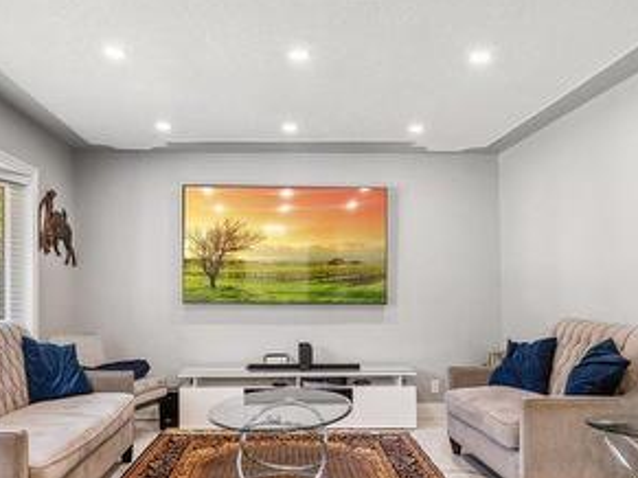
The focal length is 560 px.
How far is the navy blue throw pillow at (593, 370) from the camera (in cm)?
299.6
